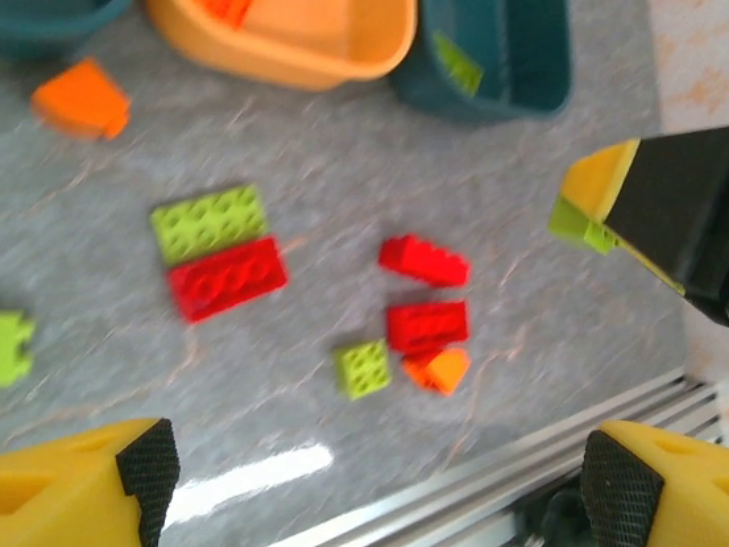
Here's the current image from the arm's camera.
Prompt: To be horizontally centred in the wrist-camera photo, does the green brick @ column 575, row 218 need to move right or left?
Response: left

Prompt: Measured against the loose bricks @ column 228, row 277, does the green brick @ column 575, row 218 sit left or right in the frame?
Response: right

